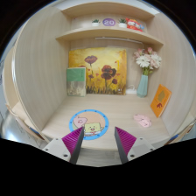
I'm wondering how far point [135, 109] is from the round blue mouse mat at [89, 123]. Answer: About 32.0 cm, straight-line.
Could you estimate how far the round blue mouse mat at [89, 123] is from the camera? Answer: Depth: 39.0 cm.
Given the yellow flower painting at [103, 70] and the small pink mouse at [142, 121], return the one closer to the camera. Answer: That's the small pink mouse.
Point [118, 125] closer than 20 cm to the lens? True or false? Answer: false
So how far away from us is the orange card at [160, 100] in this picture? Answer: 36.8 cm from the camera.
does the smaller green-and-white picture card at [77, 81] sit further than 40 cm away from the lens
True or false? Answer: true
